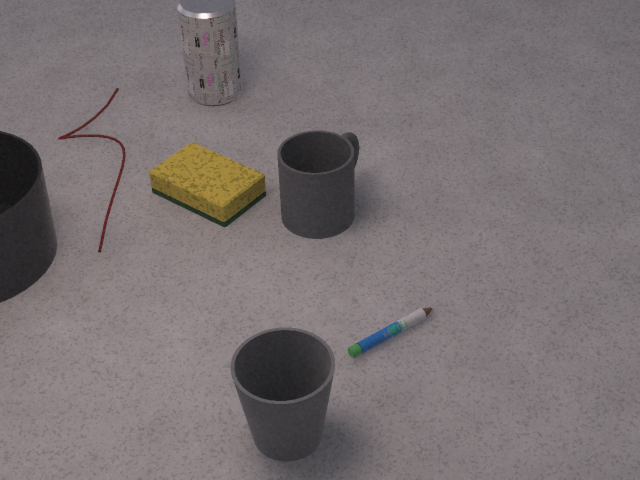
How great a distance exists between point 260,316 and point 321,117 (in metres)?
0.337

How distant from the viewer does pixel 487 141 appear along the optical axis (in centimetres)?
120.0

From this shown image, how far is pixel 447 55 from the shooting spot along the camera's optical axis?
1.348m

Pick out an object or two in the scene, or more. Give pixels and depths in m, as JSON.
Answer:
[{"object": "pen", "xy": [388, 332], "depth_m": 0.958}, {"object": "can", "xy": [210, 50], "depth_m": 1.218}]

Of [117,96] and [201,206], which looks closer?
[201,206]

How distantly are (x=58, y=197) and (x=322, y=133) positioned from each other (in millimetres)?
295

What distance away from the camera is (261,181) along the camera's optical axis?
43.86 inches

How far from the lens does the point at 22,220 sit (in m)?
0.988

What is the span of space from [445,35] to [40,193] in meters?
0.610

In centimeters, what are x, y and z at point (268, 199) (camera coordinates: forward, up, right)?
(112.8, 4.3, -5.4)

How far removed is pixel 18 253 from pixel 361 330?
32.9 cm

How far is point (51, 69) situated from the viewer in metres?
1.347

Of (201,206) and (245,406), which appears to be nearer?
(245,406)

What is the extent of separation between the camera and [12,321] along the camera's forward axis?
3.266 feet

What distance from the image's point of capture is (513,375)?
92.7 cm

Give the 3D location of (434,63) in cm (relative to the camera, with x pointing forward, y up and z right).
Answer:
(133.3, 22.0, 14.3)

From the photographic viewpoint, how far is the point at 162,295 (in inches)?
40.06

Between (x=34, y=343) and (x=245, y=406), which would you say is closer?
(x=245, y=406)
